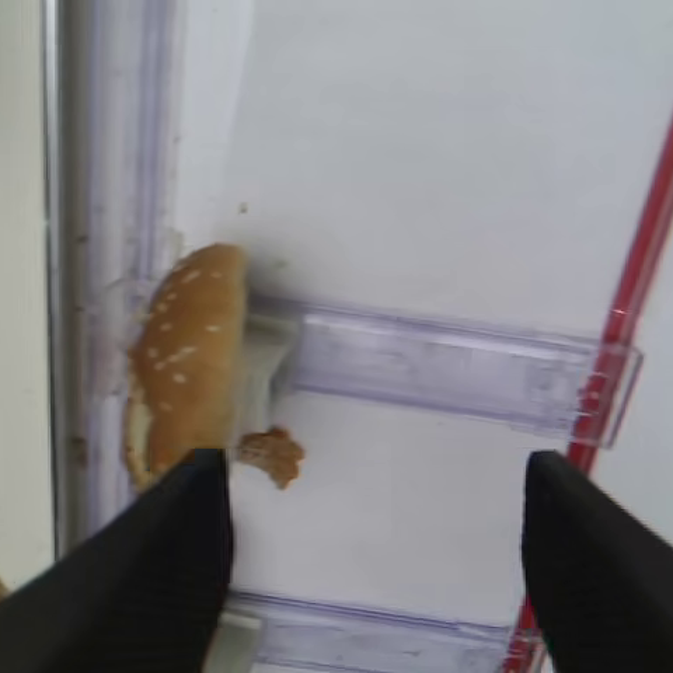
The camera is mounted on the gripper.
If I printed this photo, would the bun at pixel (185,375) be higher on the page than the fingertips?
Yes.

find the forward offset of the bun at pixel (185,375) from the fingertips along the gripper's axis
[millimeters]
48 mm.

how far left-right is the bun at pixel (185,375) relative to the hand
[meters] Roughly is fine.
0.05 m left.

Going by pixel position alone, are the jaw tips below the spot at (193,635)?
No.

